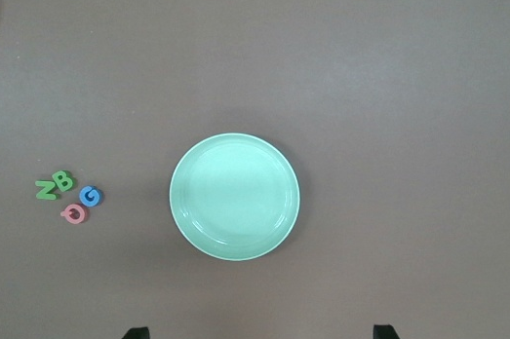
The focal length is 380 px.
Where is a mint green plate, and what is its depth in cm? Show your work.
Position in the image: (233, 186)
Opposite edges: (170, 197), (298, 197)
Span in pixels = 298 - 170 = 128 px
Physical span ≈ 19.7 cm
Distance from the camera = focal length · physical span / span in pixels = 380 · 19.7 / 128 = 58.5 cm
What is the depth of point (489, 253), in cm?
61.2
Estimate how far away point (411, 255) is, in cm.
61.4
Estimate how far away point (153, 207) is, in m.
0.604
